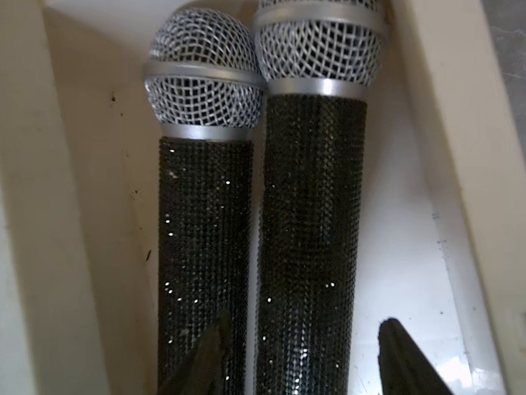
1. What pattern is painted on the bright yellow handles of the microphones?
The handles are black and sparkly, not yellow.
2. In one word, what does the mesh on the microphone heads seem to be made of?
Metal
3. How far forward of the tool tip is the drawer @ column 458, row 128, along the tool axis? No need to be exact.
1 centimetre
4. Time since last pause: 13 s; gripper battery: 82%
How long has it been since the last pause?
13 seconds
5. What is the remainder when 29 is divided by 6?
The remainder is 5, because 6 times 4 is 24 and 29 minus 24 is 5.
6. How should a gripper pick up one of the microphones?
Grasp it gently around the handle and avoid squeezing the mesh head.
